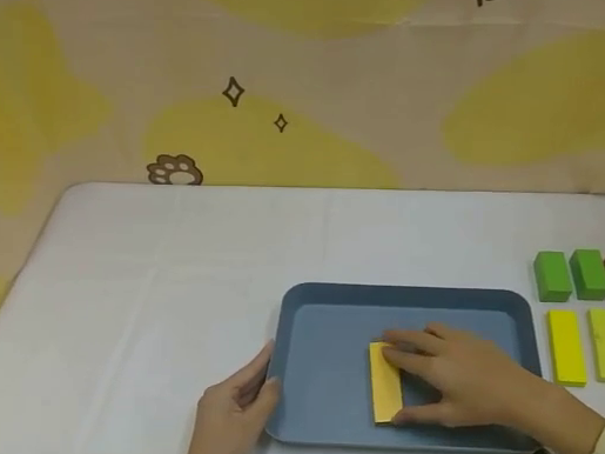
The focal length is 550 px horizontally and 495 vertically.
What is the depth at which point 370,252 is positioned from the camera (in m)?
0.696

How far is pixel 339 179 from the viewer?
2.509ft

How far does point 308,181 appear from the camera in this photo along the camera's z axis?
767mm

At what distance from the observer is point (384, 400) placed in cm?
55.1

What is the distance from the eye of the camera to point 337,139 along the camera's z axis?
702 mm

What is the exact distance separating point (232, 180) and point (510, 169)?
1.233 feet

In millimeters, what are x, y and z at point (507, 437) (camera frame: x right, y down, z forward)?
(199, 227, 523)

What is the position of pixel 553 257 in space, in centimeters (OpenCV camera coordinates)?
(30.1, 4.1, 63.7)

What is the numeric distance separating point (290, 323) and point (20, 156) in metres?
0.364

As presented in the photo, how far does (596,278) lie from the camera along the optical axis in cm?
62.0

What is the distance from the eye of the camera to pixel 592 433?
42.4cm

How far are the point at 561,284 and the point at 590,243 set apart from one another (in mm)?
111

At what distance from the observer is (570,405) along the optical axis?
0.446 m

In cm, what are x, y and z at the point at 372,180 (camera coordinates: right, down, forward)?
(9.7, -7.2, 76.0)

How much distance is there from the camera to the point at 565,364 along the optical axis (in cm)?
56.4
